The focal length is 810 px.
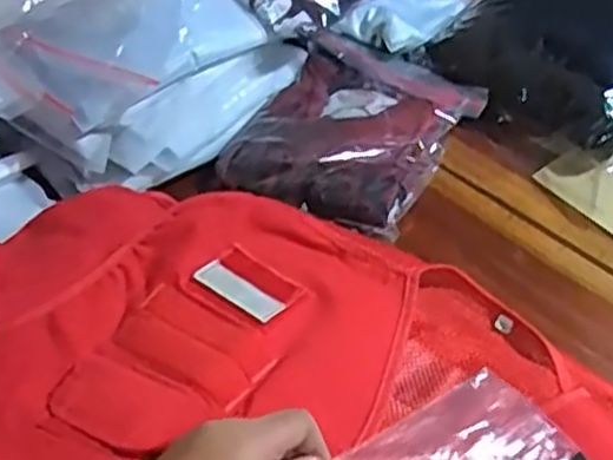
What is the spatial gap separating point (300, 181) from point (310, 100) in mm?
105

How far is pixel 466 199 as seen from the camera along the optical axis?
0.715 m

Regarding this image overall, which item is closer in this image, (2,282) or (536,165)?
(2,282)

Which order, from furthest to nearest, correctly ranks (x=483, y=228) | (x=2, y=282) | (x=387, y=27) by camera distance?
(x=387, y=27), (x=483, y=228), (x=2, y=282)

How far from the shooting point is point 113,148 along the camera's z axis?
2.283ft

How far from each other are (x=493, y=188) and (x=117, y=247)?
340 mm

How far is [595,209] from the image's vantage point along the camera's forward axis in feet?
2.294

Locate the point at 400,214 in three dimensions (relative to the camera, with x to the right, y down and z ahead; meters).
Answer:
(0.079, -0.013, 0.680)

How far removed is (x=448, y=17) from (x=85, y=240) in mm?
439

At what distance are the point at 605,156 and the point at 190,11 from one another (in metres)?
0.392

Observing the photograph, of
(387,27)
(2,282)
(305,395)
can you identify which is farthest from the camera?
(387,27)

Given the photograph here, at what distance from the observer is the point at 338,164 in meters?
0.690

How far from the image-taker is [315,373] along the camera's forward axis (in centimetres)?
53.5

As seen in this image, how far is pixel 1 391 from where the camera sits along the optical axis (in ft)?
1.730

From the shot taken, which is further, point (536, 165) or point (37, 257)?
point (536, 165)

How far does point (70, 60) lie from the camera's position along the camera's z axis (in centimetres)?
67.2

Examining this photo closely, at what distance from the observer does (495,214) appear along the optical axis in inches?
27.90

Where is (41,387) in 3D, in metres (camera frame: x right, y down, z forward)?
(-0.172, 0.103, 0.534)

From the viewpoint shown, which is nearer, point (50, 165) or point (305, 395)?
point (305, 395)

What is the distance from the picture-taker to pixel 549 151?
0.743m

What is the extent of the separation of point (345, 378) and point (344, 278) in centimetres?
8.3

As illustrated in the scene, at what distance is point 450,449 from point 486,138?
1.227ft

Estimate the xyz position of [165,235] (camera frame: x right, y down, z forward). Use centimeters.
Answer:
(-10.3, 0.4, 59.8)
